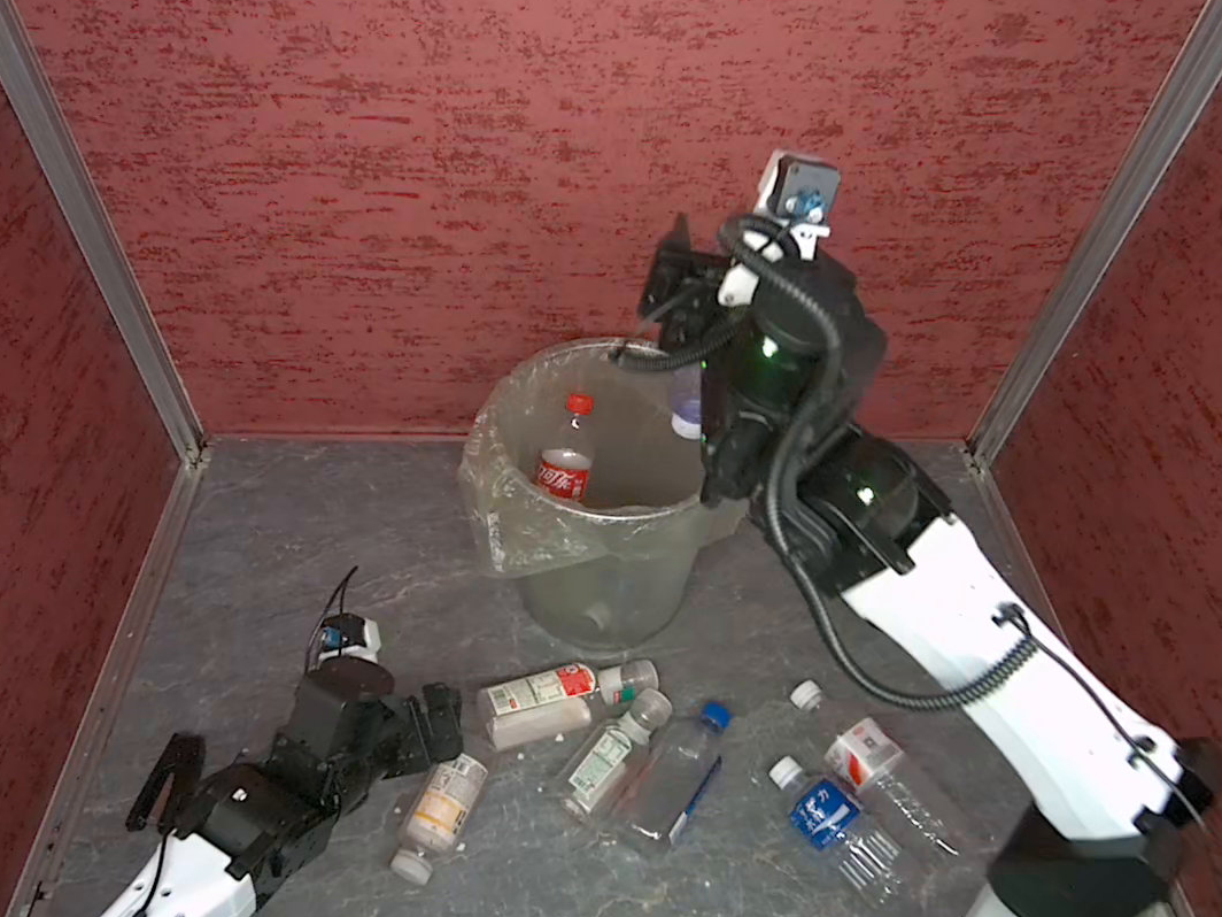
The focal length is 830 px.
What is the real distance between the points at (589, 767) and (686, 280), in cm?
53.6
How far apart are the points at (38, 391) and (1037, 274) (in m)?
1.201
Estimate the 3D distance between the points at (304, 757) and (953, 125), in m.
0.906
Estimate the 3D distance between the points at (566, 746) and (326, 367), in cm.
62.0
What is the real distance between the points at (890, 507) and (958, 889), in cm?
59.3
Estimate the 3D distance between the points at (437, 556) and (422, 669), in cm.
16.4
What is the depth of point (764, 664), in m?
1.007
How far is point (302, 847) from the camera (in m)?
0.566
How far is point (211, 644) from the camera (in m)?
1.021
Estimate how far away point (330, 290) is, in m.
1.073
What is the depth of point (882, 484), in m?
0.456
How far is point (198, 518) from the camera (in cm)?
115.4
